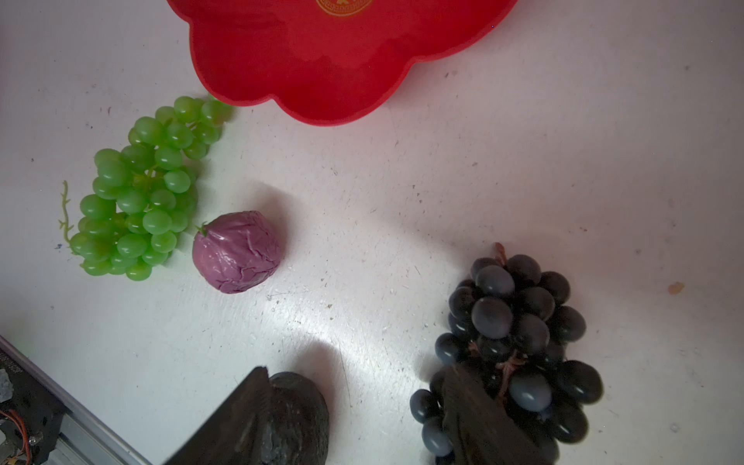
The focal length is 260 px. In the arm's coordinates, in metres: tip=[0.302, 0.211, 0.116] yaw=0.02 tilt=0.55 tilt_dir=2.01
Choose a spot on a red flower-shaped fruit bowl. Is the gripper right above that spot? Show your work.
Red flower-shaped fruit bowl: pixel (326, 57)
Going straight down, the gripper lands at: (396, 309)
Offset right in the image ≈ -0.055 m
Offset up in the image ≈ 0.185 m
Image right, in the arm's axes = (cos(yaw), sin(yaw)) = (cos(0.02), sin(0.02)) = (1.000, 0.020)
Image up, in the arm's axes = (-sin(yaw), cos(yaw)) = (-0.020, 1.000)
Move = offset right * image right + offset up * image up = -0.055 * (1.000, 0.020) + 0.185 * (-0.020, 1.000) = (-0.059, 0.184) m
New position = tip + move = (0.302, 0.211) + (-0.059, 0.184) = (0.243, 0.395) m
Length of the move = sqrt((-0.059)^2 + 0.184^2) = 0.193 m
Lined up (within 0.02 m)? 0.193 >= 0.02, so no
